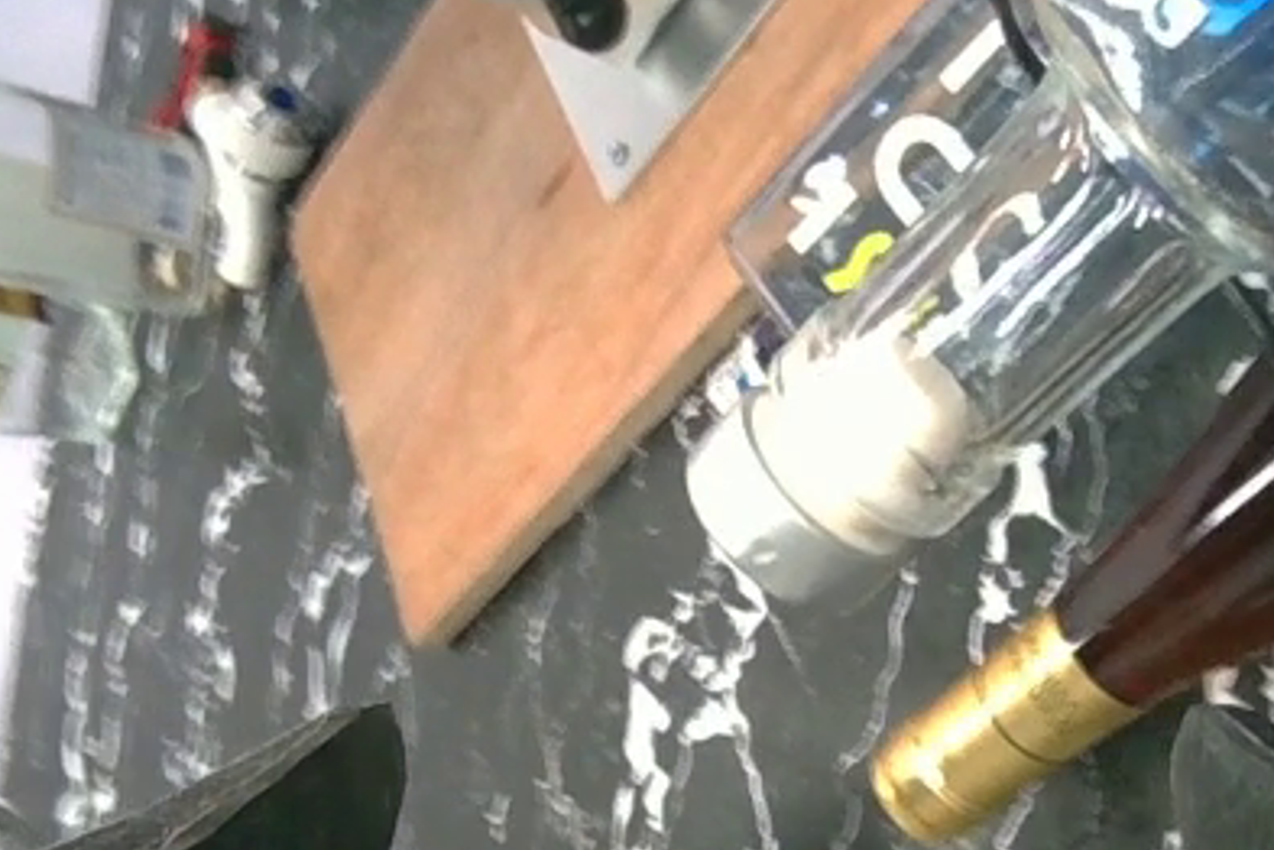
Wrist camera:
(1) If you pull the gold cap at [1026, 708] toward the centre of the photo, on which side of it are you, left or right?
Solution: left
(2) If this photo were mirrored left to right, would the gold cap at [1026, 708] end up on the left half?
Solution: yes
